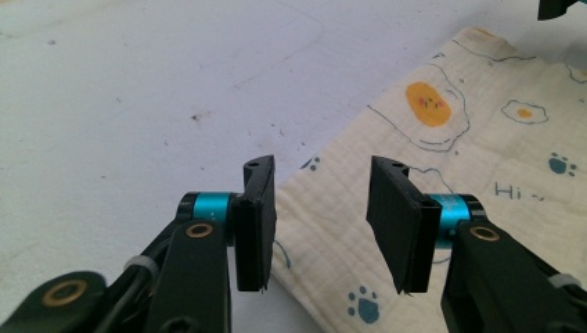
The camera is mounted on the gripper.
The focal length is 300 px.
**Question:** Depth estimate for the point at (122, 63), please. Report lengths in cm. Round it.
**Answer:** About 23 cm.

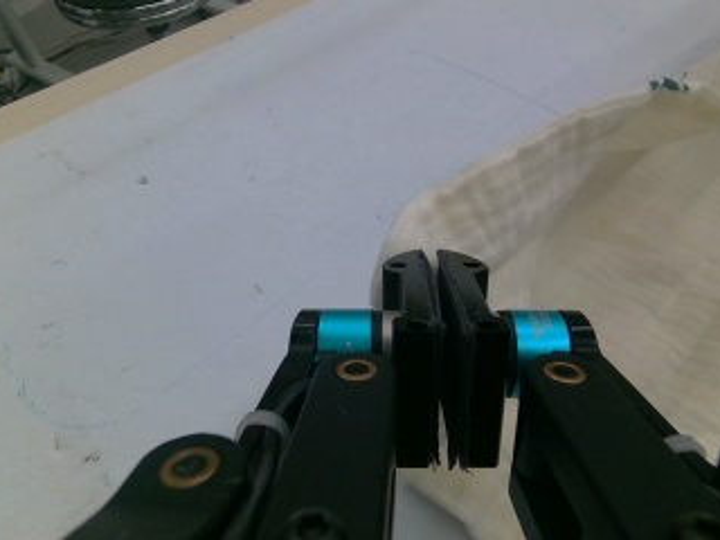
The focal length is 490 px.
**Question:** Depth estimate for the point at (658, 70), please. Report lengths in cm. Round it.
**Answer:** About 30 cm.

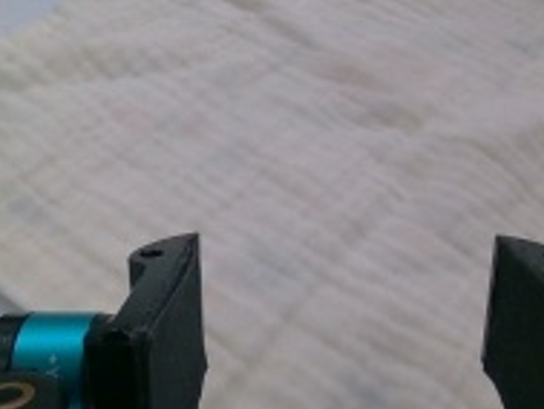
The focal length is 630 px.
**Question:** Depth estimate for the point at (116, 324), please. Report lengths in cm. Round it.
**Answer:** About 8 cm.

